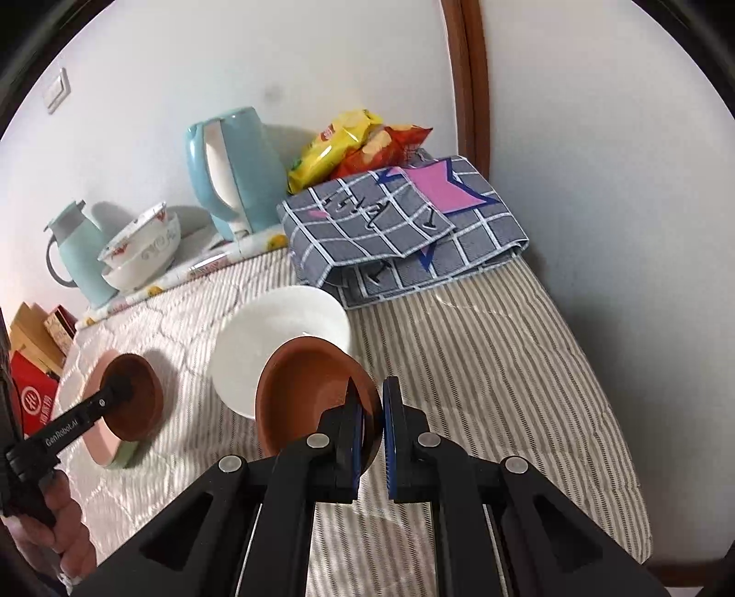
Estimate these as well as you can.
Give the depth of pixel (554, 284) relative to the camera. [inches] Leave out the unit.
16.1

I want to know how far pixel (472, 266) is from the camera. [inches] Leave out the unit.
11.3

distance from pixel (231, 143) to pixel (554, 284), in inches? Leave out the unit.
21.5

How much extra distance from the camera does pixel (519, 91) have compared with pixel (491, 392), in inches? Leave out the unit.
3.1

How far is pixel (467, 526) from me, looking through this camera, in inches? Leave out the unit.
1.7

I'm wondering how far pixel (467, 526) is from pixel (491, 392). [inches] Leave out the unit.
7.5

